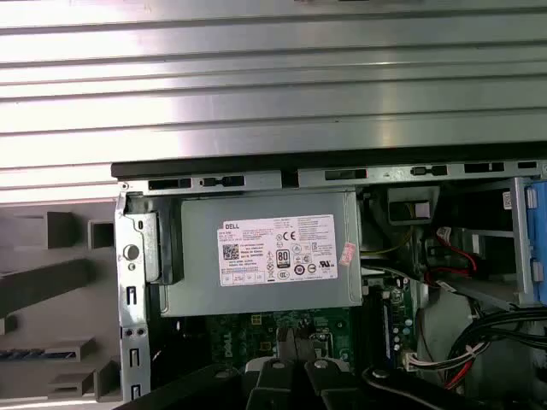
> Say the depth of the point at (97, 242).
approx. 0.340 m
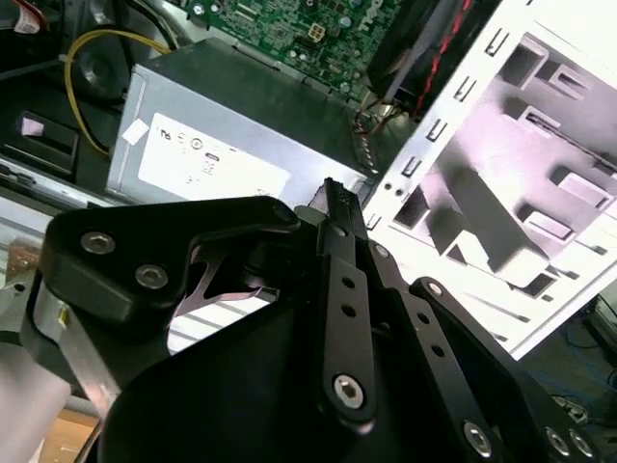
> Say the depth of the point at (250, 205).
approx. 0.110 m
